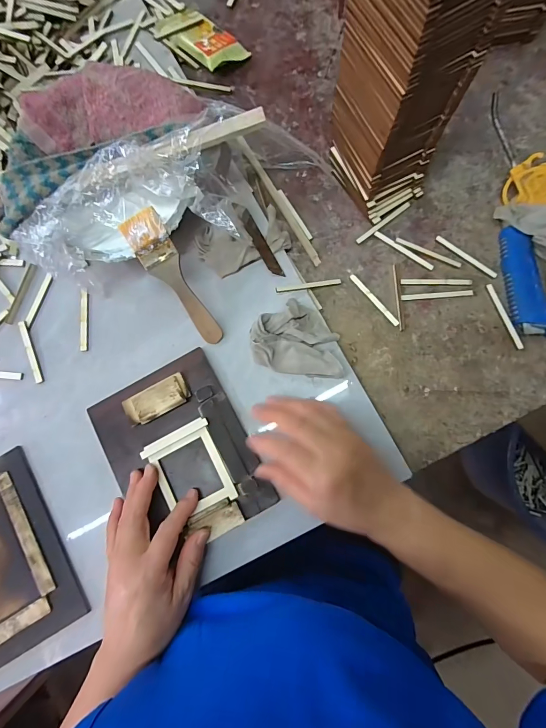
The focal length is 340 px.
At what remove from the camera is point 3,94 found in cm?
41.1

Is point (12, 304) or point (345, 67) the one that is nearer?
point (345, 67)

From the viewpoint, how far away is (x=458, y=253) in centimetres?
39.3

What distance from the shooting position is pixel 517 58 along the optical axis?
16.68 inches

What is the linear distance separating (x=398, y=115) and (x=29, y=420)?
1.591ft

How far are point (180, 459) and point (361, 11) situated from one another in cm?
42.0

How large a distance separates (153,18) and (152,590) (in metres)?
0.70

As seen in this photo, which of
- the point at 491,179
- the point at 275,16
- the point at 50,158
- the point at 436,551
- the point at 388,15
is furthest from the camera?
the point at 275,16

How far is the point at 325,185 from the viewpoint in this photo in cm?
42.6

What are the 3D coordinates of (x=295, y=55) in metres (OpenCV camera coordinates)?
(0.030, -0.418, 0.458)

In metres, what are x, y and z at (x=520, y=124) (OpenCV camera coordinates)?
(0.303, -0.294, 0.414)

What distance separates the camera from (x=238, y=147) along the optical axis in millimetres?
434

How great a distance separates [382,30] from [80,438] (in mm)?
459

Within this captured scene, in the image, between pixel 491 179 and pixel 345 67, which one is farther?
pixel 491 179

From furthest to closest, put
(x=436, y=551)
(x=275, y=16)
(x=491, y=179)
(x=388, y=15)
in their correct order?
(x=275, y=16), (x=491, y=179), (x=436, y=551), (x=388, y=15)

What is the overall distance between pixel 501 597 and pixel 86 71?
2.000 feet

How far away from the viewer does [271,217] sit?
1.330 ft

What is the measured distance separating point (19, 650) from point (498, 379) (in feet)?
1.91

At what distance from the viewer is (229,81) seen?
0.47 metres

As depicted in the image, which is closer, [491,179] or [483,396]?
[483,396]

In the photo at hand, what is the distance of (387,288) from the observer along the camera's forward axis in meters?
0.40

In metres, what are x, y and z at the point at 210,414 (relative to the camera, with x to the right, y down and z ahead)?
(-0.068, 0.055, 0.367)

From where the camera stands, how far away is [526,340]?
0.37 metres
